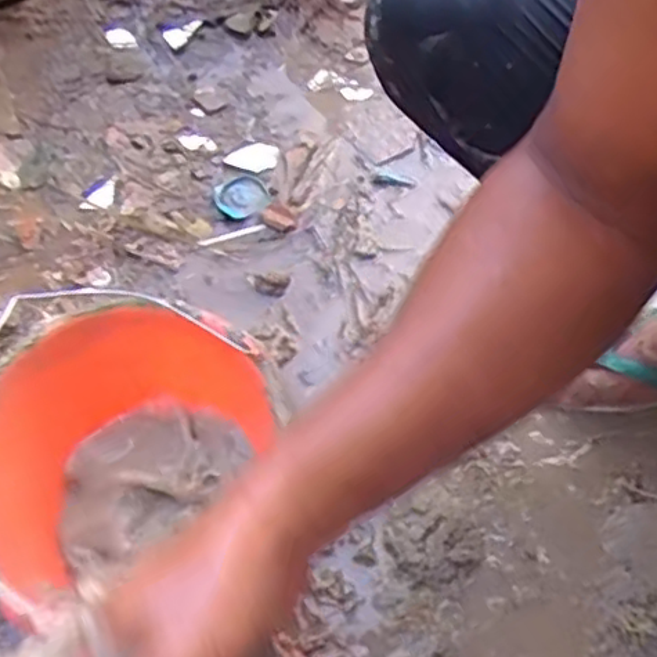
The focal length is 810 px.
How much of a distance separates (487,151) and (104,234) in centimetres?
48.1

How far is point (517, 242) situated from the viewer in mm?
382

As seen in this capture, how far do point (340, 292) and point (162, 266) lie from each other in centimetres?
18.7

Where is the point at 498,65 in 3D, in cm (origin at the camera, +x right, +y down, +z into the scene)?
(9.6, -14.9, 45.6)

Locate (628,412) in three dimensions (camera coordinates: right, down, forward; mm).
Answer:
(260, 73, 718)

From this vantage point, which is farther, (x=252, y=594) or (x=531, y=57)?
(x=531, y=57)

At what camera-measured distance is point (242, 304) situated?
0.80 meters

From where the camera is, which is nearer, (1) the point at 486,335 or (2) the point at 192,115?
(1) the point at 486,335

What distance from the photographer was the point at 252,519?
36.8 centimetres

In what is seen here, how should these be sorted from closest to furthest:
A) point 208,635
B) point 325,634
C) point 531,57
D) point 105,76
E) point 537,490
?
point 208,635, point 531,57, point 325,634, point 537,490, point 105,76

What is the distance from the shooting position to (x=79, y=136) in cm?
92.3

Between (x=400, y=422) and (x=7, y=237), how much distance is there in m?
0.62

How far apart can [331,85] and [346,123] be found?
74mm

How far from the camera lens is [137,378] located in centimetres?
66.1

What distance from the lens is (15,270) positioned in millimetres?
822

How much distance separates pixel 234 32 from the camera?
104.5 centimetres

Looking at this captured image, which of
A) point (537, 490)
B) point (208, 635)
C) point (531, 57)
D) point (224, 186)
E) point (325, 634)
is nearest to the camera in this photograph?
point (208, 635)

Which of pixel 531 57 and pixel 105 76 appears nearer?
pixel 531 57

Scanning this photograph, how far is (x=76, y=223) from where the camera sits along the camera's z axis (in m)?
0.85

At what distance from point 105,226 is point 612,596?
1.937 ft

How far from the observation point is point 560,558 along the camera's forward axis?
654mm

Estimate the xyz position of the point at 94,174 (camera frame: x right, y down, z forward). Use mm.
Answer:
(-266, -175, 905)

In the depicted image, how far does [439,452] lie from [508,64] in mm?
224
